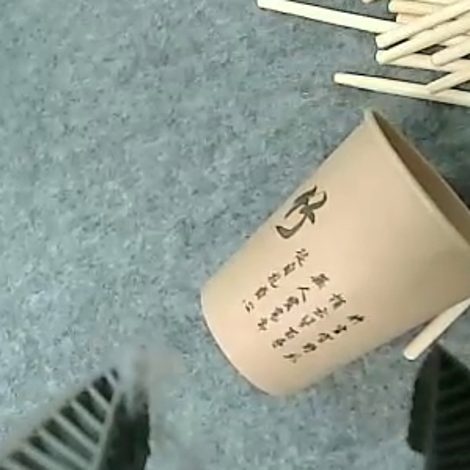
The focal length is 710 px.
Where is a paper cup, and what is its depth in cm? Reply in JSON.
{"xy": [373, 247], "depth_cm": 21.4}
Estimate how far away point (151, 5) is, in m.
0.377
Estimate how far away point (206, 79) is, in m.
0.347
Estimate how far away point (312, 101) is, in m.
0.313
